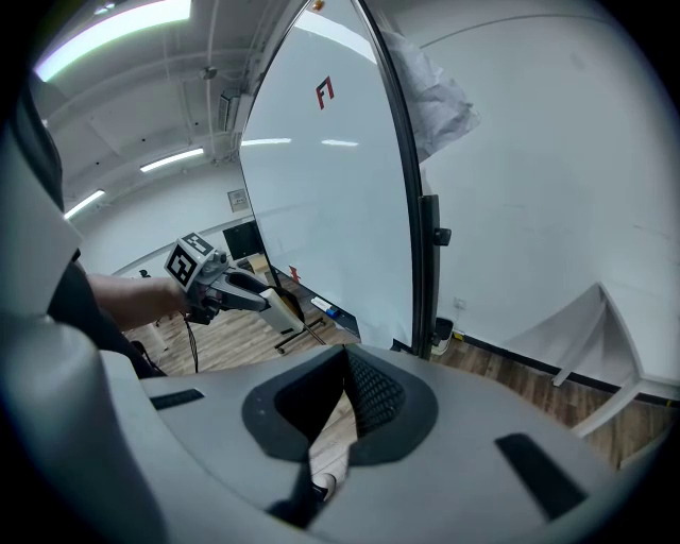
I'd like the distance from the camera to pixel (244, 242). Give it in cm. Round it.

214

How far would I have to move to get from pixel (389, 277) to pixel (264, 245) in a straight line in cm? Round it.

113

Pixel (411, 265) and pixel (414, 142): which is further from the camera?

pixel (411, 265)

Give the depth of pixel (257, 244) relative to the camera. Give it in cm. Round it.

221

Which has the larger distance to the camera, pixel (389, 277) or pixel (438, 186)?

pixel (438, 186)

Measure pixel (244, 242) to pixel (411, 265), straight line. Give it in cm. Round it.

248

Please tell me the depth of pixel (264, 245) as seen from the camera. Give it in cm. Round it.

117

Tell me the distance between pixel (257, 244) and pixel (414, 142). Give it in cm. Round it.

246

